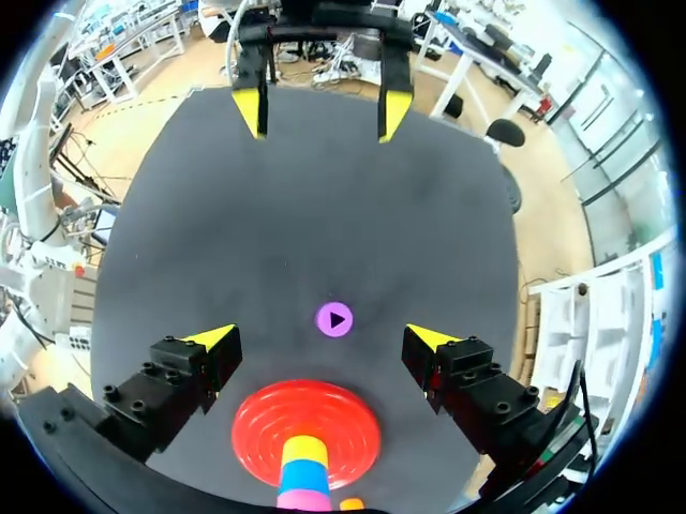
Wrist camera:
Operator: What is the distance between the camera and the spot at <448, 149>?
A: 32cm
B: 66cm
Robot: A
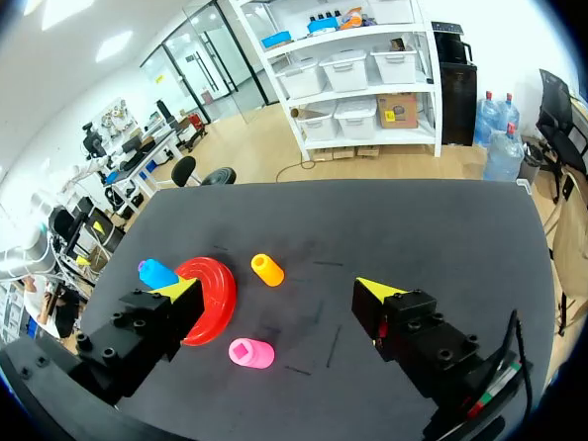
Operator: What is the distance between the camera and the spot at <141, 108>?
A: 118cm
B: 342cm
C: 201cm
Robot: B
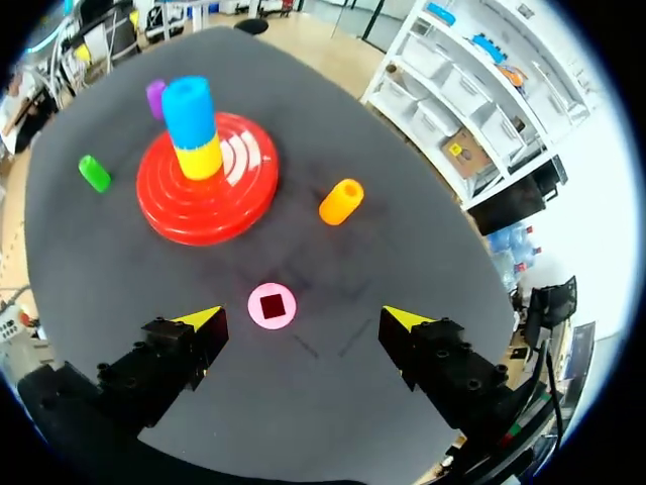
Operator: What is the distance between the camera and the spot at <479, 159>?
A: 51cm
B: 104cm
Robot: B
